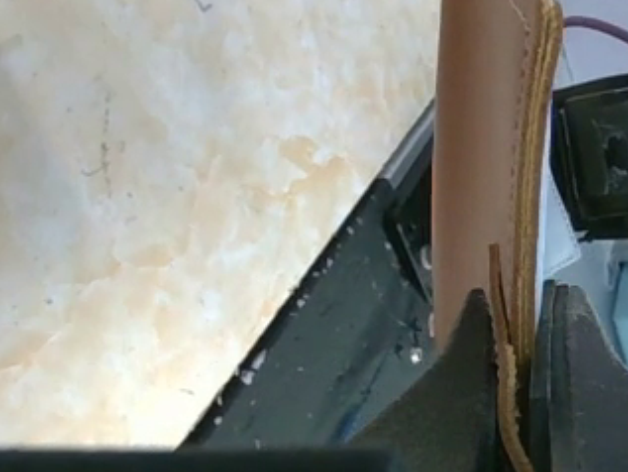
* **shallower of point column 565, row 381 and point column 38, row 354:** Point column 565, row 381.
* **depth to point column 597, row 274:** 77.9 cm.
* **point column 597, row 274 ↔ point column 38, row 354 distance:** 61.3 cm.
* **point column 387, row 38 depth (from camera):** 47.3 cm.
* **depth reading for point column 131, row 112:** 30.8 cm.
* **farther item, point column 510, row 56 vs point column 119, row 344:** Point column 119, row 344.
